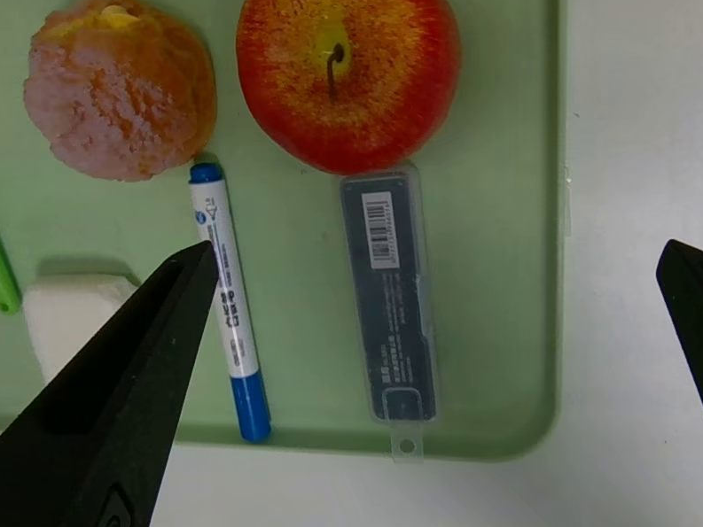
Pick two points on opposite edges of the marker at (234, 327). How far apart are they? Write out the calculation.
Actual size ≈ 14.7 cm
Edge pixels: (203, 163), (256, 442)
Size in the image = √((256 − 203)² + (442 − 163)²) = 284 px
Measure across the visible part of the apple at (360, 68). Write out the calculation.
Actual size ≈ 7.3 cm
Edge pixels: (238, 68), (459, 68)
Size in the image = 459 − 238 = 221 px
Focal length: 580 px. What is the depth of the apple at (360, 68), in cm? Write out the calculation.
Depth = focal length × actual size / size in the image = 580 × 7.3 / 221 = 19.2 cm
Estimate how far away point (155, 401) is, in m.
0.09
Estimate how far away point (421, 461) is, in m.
0.31
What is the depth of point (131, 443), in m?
0.08
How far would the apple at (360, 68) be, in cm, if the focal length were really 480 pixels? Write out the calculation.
Depth = focal length × actual size / size in the image = 480 × 7.3 / 221 = 15.9 cm
